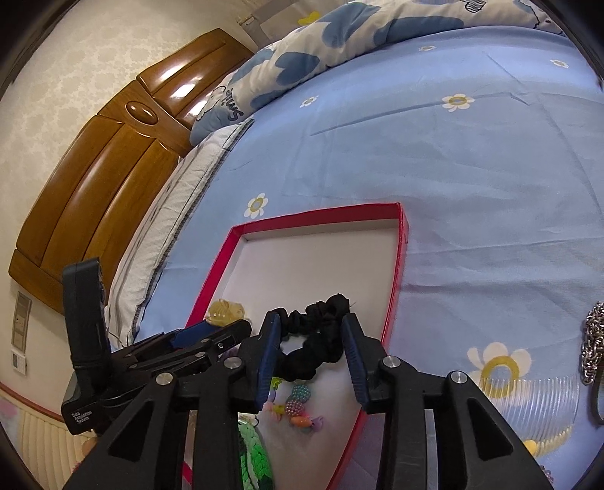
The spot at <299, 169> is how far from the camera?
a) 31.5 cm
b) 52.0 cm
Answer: a
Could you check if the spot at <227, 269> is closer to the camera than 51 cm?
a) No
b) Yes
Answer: b
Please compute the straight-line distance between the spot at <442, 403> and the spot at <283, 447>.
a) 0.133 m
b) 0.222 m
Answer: a
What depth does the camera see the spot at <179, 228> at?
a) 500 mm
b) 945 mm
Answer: a
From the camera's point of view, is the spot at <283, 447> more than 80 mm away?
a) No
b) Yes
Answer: b
